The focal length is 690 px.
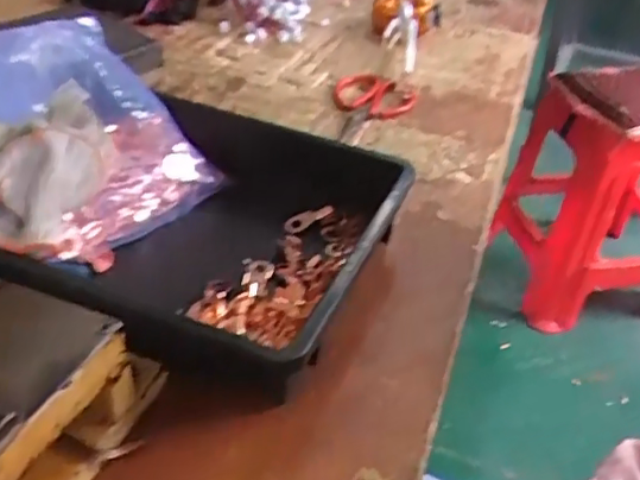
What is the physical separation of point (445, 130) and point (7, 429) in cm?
51.8

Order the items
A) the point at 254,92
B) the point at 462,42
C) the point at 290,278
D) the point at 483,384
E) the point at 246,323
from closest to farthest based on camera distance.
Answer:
the point at 246,323, the point at 290,278, the point at 254,92, the point at 462,42, the point at 483,384

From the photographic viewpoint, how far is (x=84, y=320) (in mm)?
376

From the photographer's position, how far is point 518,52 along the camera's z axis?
854 millimetres

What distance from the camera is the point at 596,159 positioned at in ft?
3.915

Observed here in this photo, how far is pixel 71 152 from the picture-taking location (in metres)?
0.496

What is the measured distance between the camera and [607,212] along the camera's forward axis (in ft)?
4.074

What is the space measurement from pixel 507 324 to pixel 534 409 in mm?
230

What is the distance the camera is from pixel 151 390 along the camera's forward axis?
43.4cm

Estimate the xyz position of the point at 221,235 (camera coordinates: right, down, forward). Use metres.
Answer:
(-0.083, -0.003, 0.584)

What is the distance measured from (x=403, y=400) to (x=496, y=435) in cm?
80.1

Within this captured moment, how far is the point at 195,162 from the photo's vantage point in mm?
590

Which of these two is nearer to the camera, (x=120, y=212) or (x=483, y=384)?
(x=120, y=212)

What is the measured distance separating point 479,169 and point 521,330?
799 mm

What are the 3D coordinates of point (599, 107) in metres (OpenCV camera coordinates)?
(0.482, -0.229, 1.167)

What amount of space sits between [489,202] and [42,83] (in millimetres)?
415

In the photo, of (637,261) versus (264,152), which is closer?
(264,152)

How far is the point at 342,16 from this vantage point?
2.867 feet

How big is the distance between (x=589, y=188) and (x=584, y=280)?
19.7 centimetres

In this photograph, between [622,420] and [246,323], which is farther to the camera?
[622,420]

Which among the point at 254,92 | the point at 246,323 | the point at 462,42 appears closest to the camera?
the point at 246,323

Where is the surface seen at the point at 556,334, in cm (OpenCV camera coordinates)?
(47.7, 19.1, 136.9)

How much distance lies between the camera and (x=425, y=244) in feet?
1.887
